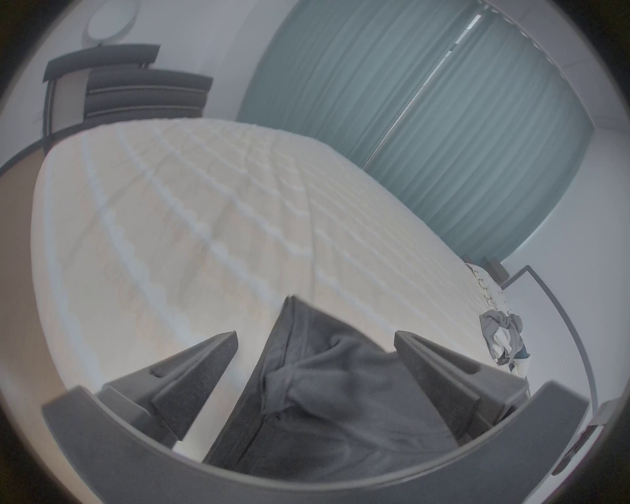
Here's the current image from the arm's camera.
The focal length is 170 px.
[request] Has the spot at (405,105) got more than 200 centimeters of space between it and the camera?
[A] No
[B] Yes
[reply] A
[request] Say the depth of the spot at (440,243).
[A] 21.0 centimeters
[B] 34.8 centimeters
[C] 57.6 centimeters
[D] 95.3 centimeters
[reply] D
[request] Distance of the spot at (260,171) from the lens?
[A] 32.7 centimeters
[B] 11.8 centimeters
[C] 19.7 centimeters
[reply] A
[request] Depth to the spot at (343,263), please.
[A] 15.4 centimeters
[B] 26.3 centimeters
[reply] B
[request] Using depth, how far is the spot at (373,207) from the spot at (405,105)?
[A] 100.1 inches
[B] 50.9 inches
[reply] B
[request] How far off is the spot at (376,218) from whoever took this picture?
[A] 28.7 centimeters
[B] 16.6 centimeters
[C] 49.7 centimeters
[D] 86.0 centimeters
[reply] C
